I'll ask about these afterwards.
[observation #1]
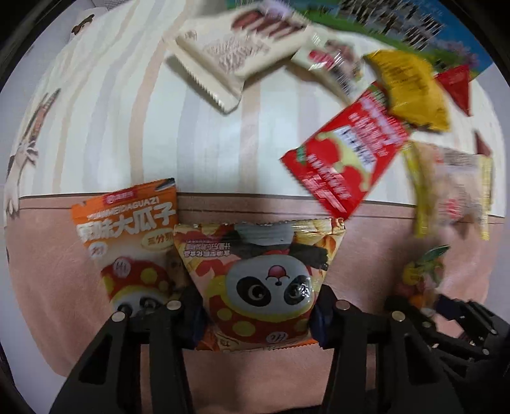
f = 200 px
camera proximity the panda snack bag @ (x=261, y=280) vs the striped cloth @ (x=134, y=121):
The panda snack bag.
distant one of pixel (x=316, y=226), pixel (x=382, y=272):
Pixel (x=382, y=272).
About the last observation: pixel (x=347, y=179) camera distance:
12 centimetres.
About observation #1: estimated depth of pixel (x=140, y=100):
12 centimetres.
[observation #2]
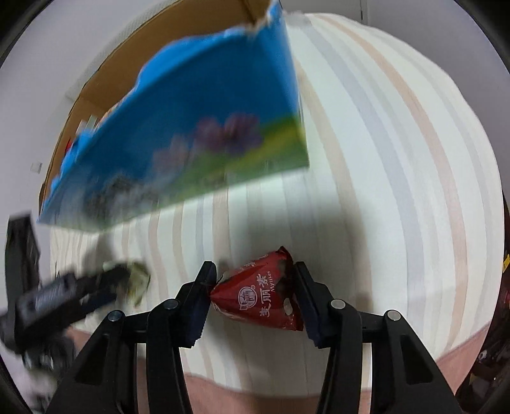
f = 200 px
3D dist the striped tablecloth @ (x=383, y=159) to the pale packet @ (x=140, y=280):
24 centimetres.
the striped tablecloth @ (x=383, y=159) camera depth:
11 centimetres.
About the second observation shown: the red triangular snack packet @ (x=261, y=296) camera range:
10 centimetres.
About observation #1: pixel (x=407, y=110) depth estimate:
11 centimetres.
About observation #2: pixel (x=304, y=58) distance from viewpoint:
15 centimetres.
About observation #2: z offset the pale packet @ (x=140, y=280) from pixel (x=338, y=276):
6 centimetres.
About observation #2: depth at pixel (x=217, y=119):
8 centimetres.
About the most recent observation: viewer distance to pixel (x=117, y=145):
8 centimetres.
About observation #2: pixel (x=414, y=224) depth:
10 centimetres.
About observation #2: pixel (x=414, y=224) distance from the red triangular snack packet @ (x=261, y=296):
11 centimetres.
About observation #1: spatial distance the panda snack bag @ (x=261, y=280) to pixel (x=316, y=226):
4 centimetres.
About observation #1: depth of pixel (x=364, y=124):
12 centimetres.
